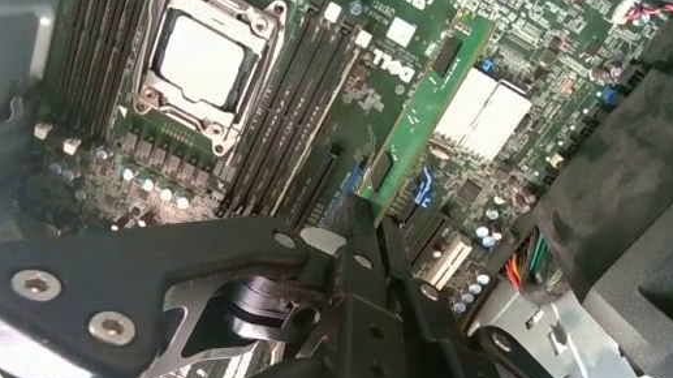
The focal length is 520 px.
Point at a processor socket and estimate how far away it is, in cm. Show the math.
Pixel: (211, 47)
Edge pixels: (149, 23), (265, 85)
Apparent size = sqrt((265 - 149)**2 + (85 - 23)**2) = 132 px
Physical size ~ 7.6 cm
Depth = focal length * physical size / apparent size = 520 * 7.6 / 132 = 29.9 cm
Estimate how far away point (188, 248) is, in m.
0.098
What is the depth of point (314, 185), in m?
0.335
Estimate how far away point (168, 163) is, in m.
0.342
